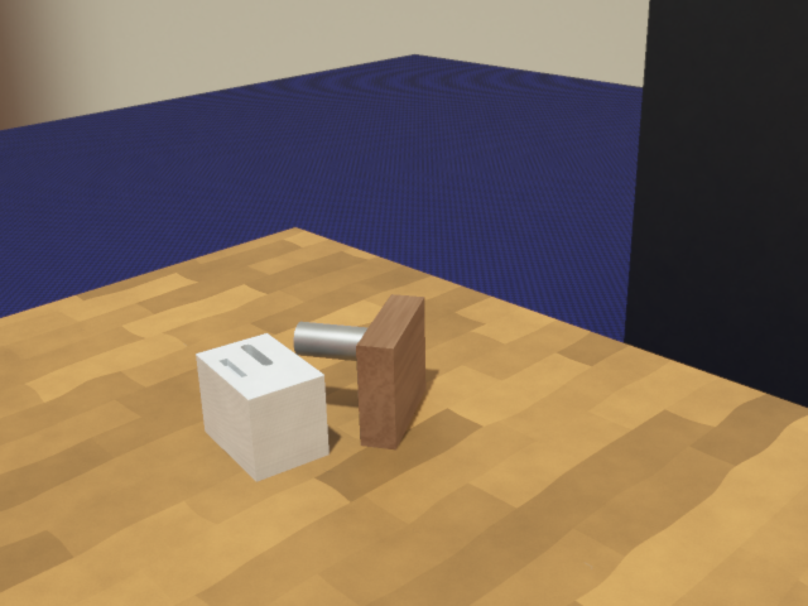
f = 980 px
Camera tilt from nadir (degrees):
67
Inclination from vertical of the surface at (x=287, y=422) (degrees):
0
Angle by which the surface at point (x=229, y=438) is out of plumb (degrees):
0
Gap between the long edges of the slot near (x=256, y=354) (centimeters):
0.7
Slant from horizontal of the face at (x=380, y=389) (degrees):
90
